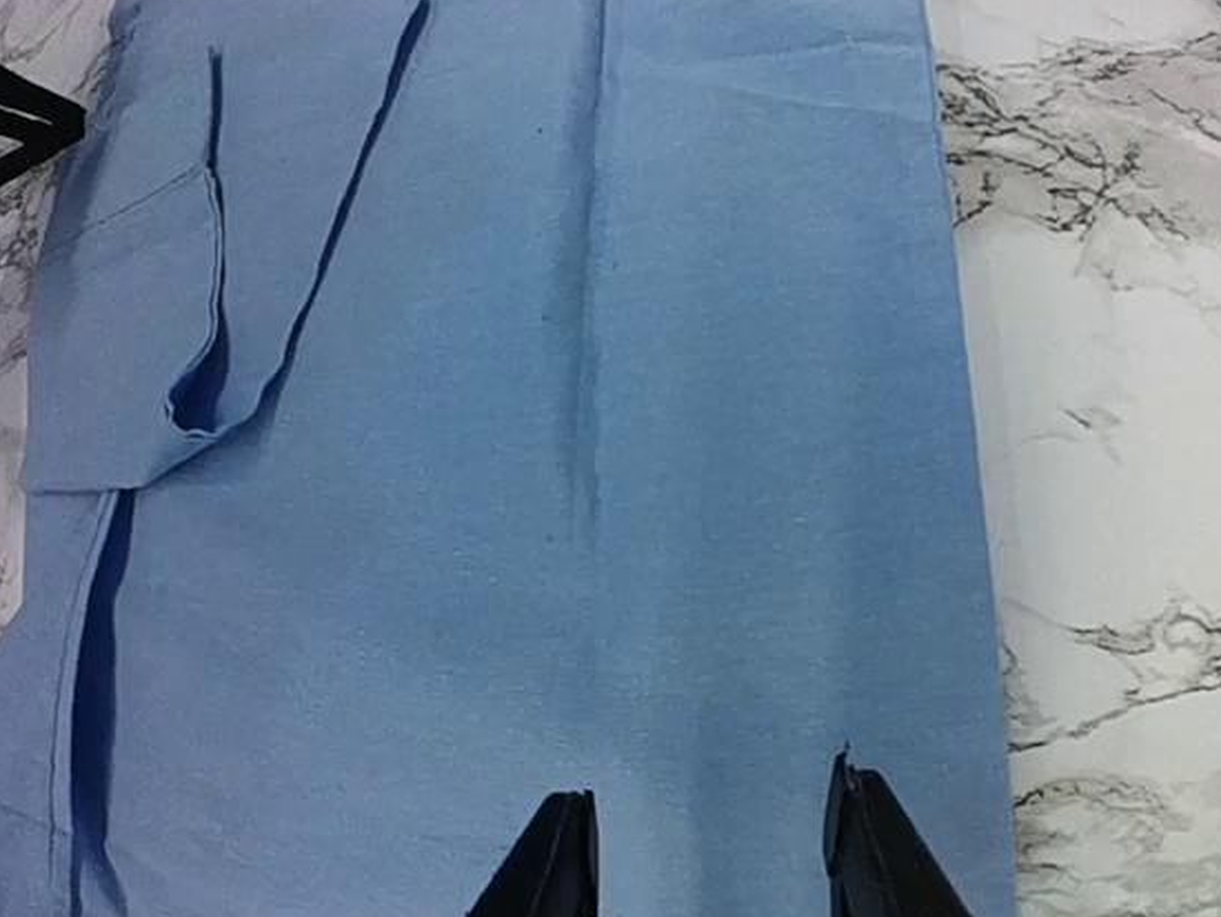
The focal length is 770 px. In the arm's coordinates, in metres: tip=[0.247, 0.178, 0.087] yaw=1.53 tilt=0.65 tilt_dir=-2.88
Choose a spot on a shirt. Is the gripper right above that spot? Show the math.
Shirt: pixel (549, 356)
Where the gripper would land: (762, 714)
Offset right in the picture ≈ -0.053 m
Offset up in the picture ≈ 0.088 m
Picture right, in the arm's axes = (cos(yaw), sin(yaw)) = (cos(1.53), sin(1.53)) = (0.041, 0.999)
Picture up, in the arm's axes = (-sin(yaw), cos(yaw)) = (-0.999, 0.041)
Move = offset right * picture right + offset up * picture up = -0.053 * (0.041, 0.999) + 0.088 * (-0.999, 0.041) = (-0.090, -0.049) m
Goal = tip + move = (0.247, 0.178) + (-0.090, -0.049) = (0.157, 0.129) m
Length of the move = sqrt((-0.090)^2 + (-0.049)^2) = 0.102 m
Lined up (within 0.02 m)? 0.102 >= 0.02, so no
